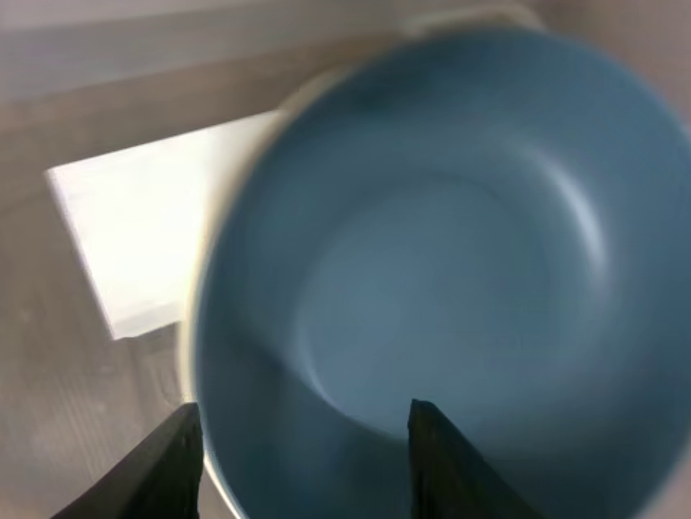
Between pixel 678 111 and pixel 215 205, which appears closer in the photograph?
pixel 215 205

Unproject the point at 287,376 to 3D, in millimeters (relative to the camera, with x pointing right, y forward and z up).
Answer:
(-24, 188, -48)

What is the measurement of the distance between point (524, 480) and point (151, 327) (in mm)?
173

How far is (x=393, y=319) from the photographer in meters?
0.210

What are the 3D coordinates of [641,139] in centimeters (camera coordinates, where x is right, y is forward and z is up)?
(11.5, 19.5, 4.7)

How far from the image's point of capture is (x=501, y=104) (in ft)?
0.618

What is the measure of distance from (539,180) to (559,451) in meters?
0.119

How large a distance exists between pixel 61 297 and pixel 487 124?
182 millimetres

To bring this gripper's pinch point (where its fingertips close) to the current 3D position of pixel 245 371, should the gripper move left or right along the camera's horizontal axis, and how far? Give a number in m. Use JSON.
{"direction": "left", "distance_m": 0.026}

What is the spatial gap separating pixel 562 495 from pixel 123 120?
0.236 metres

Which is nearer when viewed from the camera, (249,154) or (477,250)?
(249,154)

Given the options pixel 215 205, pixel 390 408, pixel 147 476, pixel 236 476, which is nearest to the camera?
pixel 147 476

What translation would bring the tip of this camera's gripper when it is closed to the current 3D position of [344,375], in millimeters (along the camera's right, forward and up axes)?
(10, 109, -15)

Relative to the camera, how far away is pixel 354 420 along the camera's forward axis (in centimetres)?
20.5

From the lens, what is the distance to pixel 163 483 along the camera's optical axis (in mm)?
68

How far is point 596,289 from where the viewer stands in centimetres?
22.4

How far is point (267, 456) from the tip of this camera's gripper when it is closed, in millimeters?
85

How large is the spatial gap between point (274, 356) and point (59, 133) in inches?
4.66

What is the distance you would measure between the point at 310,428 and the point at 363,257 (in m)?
0.074

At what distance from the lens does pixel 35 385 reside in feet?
0.557

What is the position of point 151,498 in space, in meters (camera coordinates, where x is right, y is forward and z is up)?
(-0.027, 0.063, -0.034)

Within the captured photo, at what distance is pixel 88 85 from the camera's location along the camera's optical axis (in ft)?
0.549

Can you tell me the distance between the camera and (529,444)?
0.220 meters

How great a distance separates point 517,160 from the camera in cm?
20.6

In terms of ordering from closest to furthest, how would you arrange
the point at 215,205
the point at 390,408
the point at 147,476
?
the point at 147,476
the point at 215,205
the point at 390,408

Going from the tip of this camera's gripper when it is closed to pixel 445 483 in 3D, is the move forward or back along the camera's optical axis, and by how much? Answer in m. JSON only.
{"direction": "back", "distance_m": 0.022}

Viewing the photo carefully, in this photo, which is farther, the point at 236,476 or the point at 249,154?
the point at 249,154
